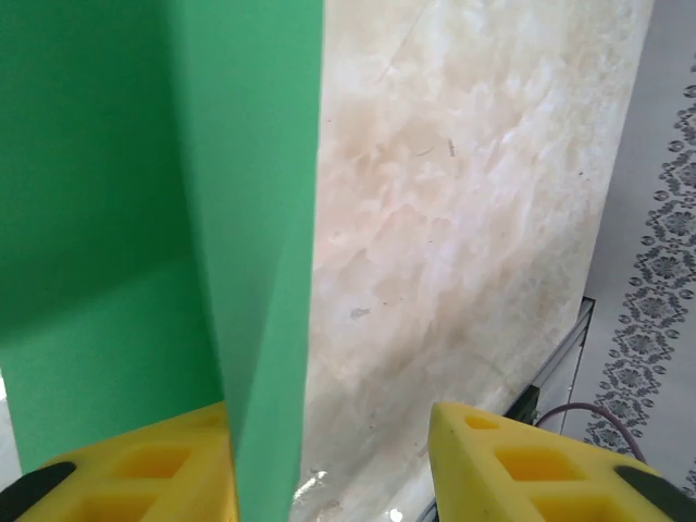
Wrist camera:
Operator: What's the depth to the surface at 449,104 in m? A rough figure will do. Answer in JSON.
Robot: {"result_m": 0.20}
Operator: What's the z-distance of the surface at 514,26 from the camera in m? A rough figure will do. Answer in JSON.
Robot: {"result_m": 0.23}
Operator: Given 0.06 metres, is the surface at 38,102 nearer the camera than that? Answer in JSON.
Robot: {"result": false}
Operator: What's the difference between how far the surface at 387,485 is and how far the surface at 85,66 is from the camera in m? A rough figure will do. Answer in JSON.
Robot: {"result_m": 0.18}
